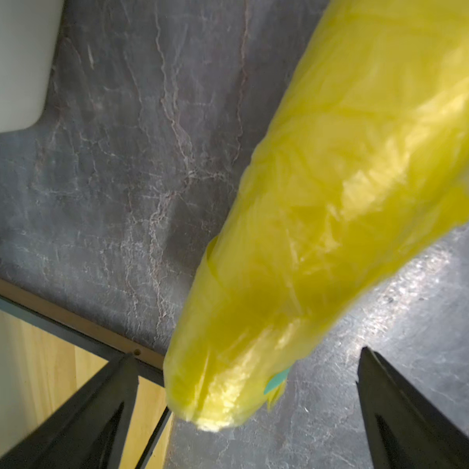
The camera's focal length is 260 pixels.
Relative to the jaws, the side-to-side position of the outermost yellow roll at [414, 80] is 36 mm to the right.
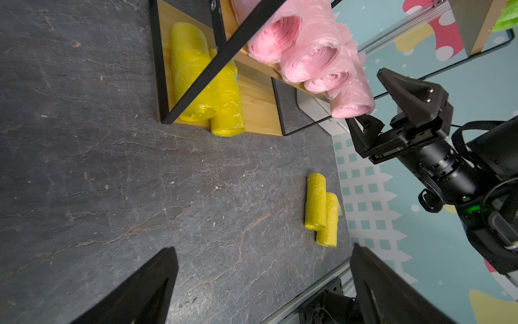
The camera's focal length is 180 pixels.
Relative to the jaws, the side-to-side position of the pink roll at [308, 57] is 48 mm to the right.
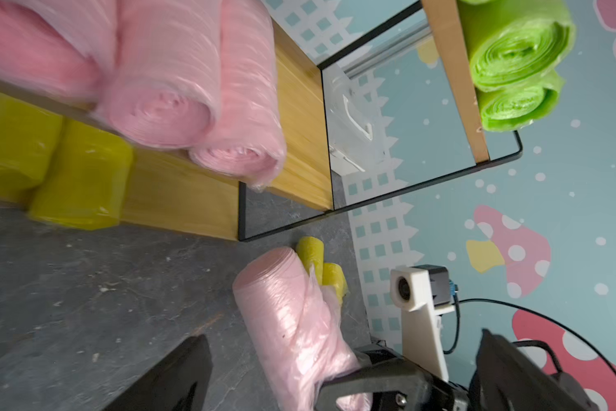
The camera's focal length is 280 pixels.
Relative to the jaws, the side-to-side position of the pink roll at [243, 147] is 59 mm to the left.
